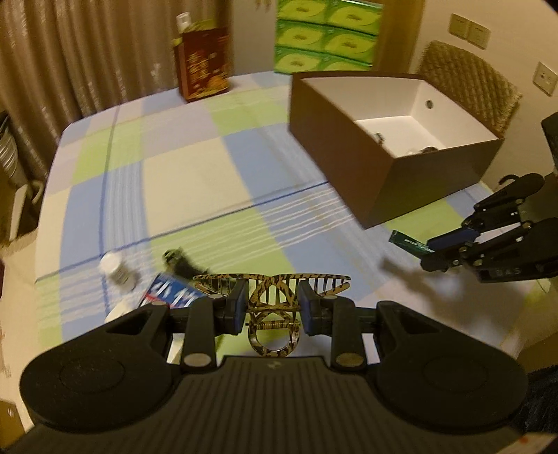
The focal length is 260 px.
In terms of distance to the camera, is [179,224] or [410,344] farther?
[179,224]

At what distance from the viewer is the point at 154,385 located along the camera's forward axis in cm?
4.7

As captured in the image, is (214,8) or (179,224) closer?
(179,224)

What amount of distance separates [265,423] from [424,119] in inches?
25.26

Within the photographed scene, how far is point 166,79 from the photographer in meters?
1.218

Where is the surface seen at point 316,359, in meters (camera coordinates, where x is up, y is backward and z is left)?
(-0.036, -0.061, -0.011)

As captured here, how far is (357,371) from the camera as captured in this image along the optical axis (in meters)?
0.057

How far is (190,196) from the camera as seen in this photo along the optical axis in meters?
0.347

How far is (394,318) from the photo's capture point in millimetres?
80

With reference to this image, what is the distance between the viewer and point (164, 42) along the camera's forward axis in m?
1.041

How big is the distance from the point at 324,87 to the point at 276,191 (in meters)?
0.215

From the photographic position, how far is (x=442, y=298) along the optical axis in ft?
0.855

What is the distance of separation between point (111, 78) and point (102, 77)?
0.181 feet

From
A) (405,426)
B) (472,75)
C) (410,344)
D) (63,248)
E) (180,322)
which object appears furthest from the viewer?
(472,75)

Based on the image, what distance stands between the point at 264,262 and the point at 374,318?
0.673 feet

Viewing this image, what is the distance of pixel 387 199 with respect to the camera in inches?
11.37

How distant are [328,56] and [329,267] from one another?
0.555 m

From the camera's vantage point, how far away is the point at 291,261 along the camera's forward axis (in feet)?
0.962

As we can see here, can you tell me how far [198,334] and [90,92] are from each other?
149.2cm

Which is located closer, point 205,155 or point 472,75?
point 205,155

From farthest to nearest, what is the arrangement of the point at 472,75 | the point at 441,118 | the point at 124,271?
the point at 472,75, the point at 441,118, the point at 124,271

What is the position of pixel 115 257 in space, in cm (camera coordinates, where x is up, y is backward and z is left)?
(-3.5, -23.2, 16.4)

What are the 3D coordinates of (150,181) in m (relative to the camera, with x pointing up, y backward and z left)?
(0.065, -0.362, 0.188)
